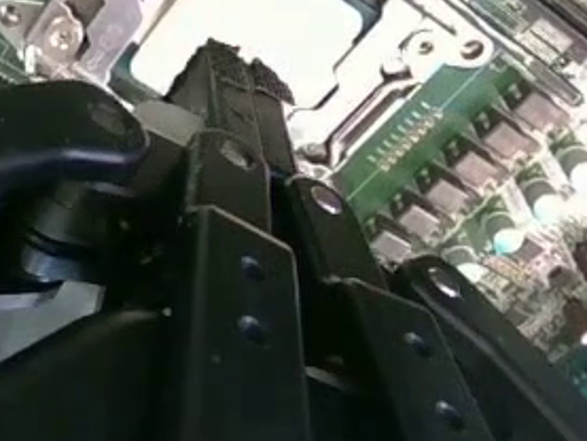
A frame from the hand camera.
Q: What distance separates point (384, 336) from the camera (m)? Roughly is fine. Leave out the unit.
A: 0.10
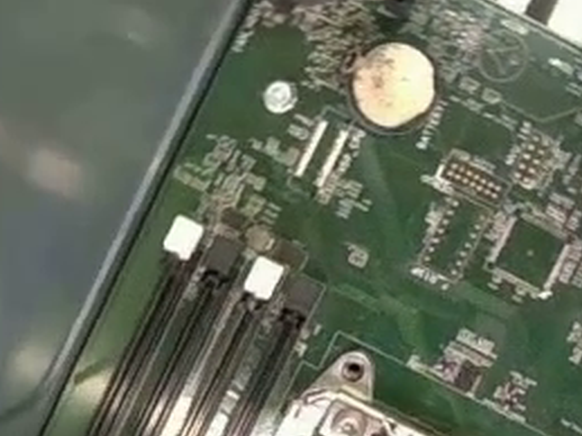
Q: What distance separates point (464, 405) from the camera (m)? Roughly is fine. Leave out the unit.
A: 0.22
